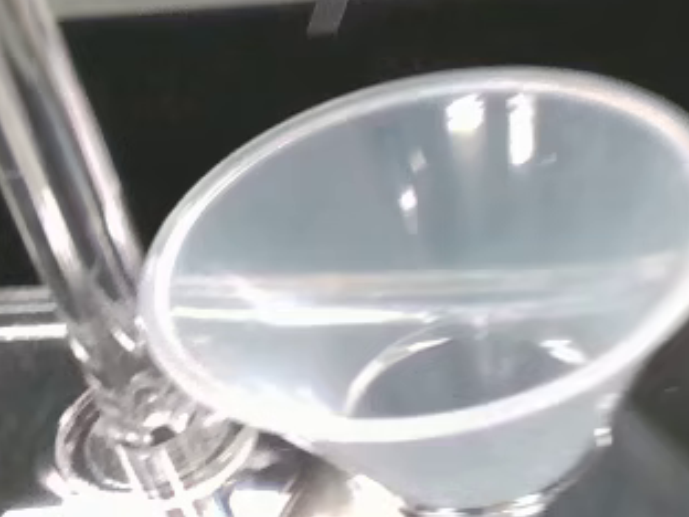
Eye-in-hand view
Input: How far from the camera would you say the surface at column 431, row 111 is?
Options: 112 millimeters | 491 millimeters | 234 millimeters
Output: 234 millimeters
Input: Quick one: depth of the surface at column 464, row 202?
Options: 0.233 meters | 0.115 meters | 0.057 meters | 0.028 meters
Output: 0.233 meters
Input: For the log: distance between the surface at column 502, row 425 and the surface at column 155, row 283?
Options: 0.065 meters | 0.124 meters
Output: 0.065 meters
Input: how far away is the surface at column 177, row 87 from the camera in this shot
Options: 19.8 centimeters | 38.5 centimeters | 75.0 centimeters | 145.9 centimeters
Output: 75.0 centimeters
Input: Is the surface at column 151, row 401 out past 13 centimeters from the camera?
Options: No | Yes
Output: Yes
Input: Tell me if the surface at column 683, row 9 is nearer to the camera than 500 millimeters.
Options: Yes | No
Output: No
